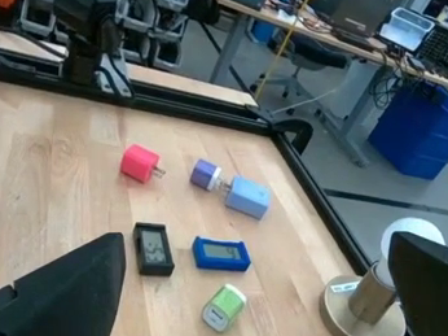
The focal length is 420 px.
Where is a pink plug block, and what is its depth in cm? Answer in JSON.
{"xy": [140, 161], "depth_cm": 53.3}
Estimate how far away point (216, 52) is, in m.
3.548
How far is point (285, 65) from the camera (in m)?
3.730
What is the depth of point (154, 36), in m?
2.250
